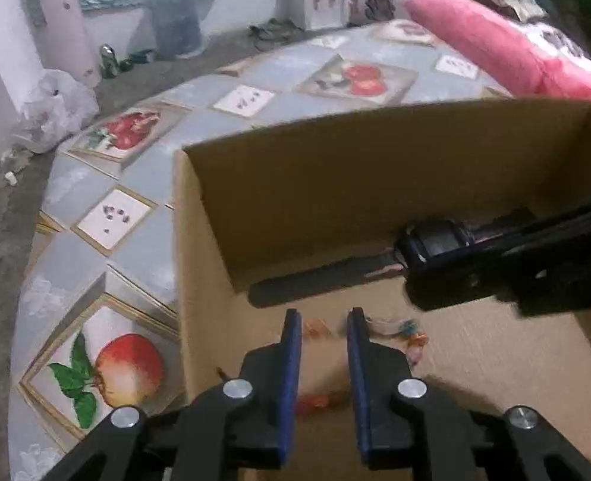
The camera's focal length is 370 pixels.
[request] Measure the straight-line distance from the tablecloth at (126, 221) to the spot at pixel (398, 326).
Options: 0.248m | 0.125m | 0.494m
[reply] 0.248m
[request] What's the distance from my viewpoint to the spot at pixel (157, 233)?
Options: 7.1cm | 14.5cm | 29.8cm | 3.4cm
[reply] 29.8cm
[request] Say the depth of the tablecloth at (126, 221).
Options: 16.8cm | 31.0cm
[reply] 31.0cm
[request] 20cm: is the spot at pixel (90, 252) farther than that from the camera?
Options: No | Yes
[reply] Yes
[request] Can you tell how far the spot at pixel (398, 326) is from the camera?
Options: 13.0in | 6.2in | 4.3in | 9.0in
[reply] 9.0in
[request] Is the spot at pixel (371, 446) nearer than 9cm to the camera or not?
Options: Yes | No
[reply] Yes
